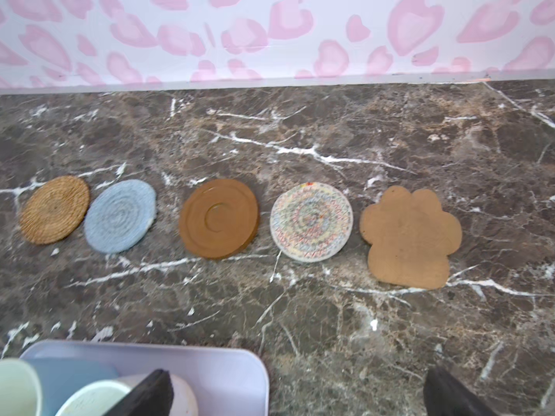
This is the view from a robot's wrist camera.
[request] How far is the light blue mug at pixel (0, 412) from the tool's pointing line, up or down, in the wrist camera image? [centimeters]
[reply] Down: 15 centimeters.
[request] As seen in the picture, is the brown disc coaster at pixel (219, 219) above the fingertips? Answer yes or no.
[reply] Yes.
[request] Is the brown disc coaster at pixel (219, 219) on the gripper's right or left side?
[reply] Left.
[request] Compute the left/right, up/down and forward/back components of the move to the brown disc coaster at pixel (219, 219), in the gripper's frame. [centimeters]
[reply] Left: 10 centimeters, down: 6 centimeters, forward: 26 centimeters.
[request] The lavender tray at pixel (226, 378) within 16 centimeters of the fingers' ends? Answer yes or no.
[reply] No.
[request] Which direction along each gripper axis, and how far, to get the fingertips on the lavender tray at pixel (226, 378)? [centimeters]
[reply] Left: 7 centimeters, down: 18 centimeters, forward: 13 centimeters.
